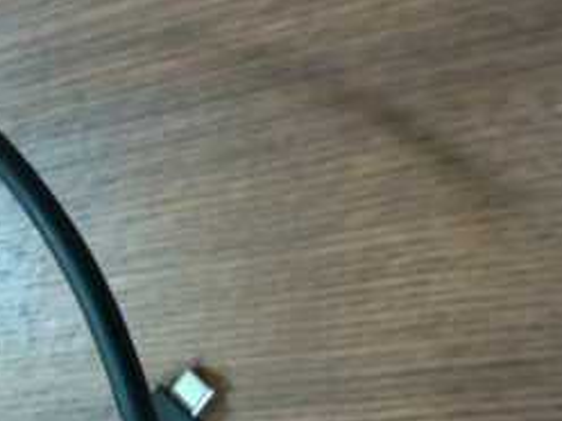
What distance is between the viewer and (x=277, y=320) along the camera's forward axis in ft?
0.480

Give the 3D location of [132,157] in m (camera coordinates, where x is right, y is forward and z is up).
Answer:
(-0.031, 0.151, 0.011)

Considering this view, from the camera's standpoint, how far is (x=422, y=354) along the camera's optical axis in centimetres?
14.1

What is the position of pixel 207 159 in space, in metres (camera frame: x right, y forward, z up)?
(-0.015, 0.148, 0.010)

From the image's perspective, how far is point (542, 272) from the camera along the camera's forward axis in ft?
0.449

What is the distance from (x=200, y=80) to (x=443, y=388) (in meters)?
0.075

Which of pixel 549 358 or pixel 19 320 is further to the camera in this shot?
pixel 19 320

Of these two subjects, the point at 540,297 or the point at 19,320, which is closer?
the point at 540,297

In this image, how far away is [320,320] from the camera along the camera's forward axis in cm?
14.5

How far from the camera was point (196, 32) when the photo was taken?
148 mm

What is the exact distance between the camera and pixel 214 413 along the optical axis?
149mm

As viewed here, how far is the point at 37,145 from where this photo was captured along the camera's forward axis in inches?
6.12

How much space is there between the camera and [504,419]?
13.9cm

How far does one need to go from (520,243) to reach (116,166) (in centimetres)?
7.9

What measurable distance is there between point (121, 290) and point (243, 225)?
0.030 m

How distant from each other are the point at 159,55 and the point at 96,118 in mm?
19

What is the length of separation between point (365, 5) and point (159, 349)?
7.9 cm

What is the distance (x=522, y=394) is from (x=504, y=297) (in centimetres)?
1.7

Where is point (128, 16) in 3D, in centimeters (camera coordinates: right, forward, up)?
(-3.2, 15.1, 4.0)

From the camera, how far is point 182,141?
149 mm
